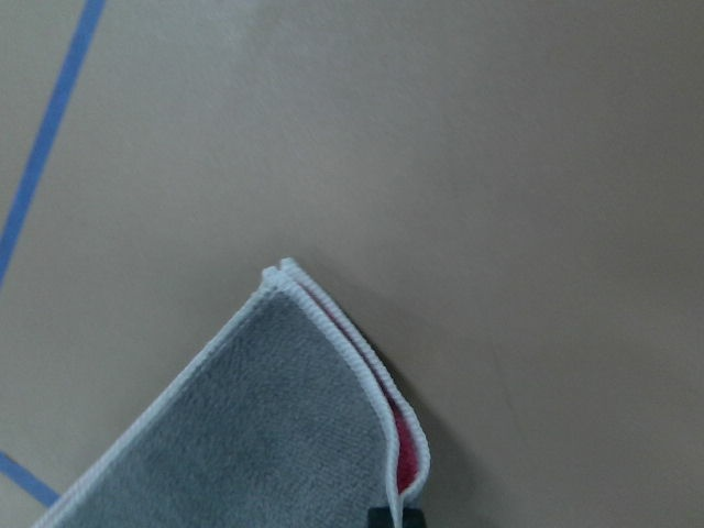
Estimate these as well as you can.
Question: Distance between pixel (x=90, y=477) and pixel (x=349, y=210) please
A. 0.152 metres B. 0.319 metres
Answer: A

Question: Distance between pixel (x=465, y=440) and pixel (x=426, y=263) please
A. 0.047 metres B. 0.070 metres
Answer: B

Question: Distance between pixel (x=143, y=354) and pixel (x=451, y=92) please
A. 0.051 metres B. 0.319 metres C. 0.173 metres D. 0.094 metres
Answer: C

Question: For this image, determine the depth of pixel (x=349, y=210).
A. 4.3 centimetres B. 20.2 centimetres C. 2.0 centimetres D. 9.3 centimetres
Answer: B

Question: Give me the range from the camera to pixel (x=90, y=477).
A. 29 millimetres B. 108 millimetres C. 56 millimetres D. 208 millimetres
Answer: D

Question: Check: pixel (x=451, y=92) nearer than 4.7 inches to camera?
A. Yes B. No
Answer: B

